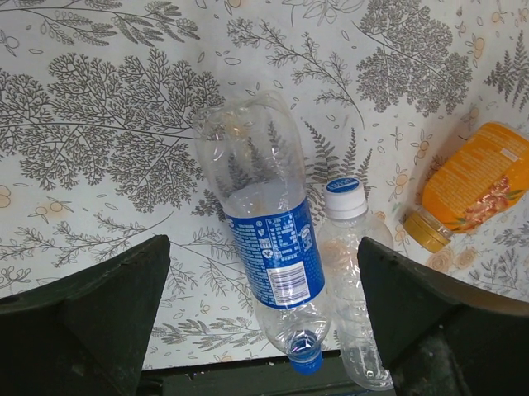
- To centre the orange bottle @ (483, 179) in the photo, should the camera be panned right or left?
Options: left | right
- right
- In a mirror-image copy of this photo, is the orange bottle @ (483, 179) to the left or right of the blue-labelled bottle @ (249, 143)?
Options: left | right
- left
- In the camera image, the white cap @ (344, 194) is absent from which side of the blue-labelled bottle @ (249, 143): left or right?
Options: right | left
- left
